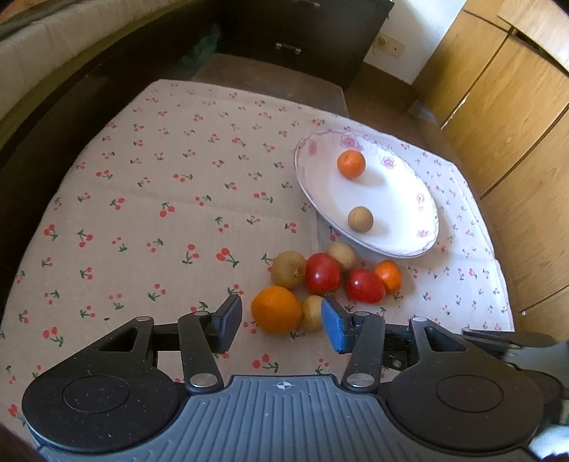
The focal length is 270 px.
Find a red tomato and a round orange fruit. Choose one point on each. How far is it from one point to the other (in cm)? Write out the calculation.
Red tomato: at (323, 270), depth ~ 20.5 cm
Round orange fruit: at (275, 310), depth ~ 17.6 cm
Offset in the image plane ~ 4.3 cm
Depth offset = 20.5 - 17.6 = 2.9 cm
Straight-line distance = sqrt(offset in the image plane**2 + depth offset**2) = sqrt(4.3**2 + 2.9**2) = 5.2 cm
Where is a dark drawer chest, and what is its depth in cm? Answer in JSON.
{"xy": [324, 39], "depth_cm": 71.4}
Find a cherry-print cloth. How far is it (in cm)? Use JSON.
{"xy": [174, 212], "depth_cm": 21.5}
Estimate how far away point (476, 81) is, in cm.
70.0
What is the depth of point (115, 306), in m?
0.161
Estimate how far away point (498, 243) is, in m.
0.642
